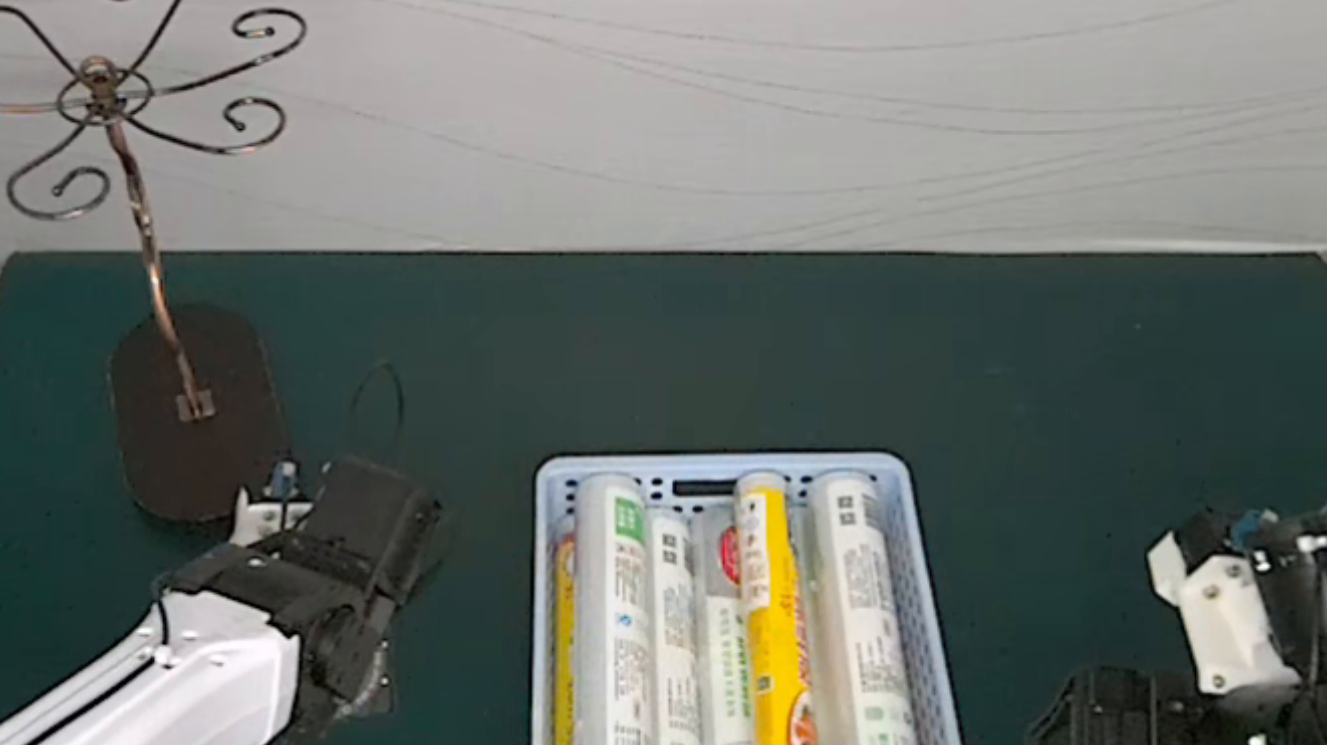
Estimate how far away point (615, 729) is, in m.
0.873
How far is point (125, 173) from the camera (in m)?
0.963
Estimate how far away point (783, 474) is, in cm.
101.1
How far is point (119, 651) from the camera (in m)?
0.581
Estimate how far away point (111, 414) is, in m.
1.116
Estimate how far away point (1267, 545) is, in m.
0.603
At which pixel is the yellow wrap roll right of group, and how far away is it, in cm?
(563, 547), 101.9 cm
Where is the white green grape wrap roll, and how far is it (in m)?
(683, 553), 1.008 m
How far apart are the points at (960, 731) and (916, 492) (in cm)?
17.8
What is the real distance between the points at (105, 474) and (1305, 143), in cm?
97.7
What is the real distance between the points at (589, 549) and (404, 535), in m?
0.245
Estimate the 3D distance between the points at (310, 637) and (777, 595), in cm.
38.9
